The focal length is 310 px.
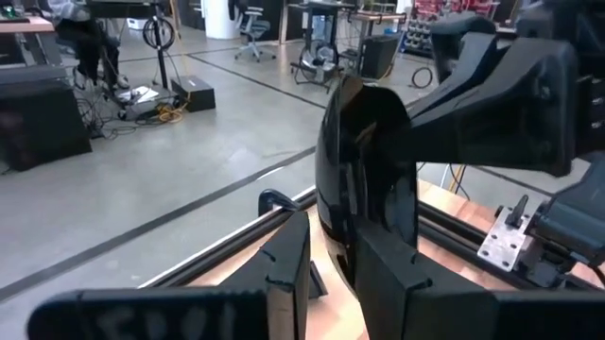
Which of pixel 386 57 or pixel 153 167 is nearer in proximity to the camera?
pixel 153 167

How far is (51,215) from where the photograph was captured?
1.754 metres

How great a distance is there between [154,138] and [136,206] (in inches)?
37.54

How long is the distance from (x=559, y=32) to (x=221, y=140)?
2.736 m

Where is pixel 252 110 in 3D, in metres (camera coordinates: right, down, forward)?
(-0.574, -0.681, 3.362)

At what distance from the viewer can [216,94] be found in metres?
3.657

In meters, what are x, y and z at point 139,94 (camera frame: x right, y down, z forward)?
(-1.654, -0.779, 3.034)

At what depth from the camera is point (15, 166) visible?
2024 mm

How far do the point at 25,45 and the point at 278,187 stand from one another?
7.106 feet

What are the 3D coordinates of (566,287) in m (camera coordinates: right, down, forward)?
(0.383, 0.168, 0.443)

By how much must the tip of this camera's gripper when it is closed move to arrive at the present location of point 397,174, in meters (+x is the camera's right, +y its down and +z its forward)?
(0.036, -0.018, 0.042)

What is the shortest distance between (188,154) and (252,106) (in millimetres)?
1218

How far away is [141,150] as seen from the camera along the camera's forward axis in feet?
8.085

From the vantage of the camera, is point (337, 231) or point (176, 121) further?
point (176, 121)

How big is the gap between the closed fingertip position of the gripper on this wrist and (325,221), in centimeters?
0.5

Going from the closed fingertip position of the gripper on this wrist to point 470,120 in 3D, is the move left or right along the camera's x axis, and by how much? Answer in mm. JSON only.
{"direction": "right", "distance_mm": 65}

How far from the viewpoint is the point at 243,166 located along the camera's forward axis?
238.2cm

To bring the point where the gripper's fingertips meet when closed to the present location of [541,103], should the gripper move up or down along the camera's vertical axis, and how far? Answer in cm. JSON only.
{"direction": "up", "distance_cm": 4.8}

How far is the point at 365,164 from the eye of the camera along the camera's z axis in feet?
0.464

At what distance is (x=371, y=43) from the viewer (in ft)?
14.123

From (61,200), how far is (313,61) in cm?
345.2

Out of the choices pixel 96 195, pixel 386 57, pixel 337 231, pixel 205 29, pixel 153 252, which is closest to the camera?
pixel 337 231

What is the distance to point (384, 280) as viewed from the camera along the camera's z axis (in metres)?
0.072

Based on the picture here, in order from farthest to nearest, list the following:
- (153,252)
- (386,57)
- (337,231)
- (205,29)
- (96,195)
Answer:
1. (205,29)
2. (386,57)
3. (96,195)
4. (153,252)
5. (337,231)

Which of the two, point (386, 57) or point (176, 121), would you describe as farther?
point (386, 57)

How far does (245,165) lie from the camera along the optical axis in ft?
7.868

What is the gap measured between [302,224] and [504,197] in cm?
251.4
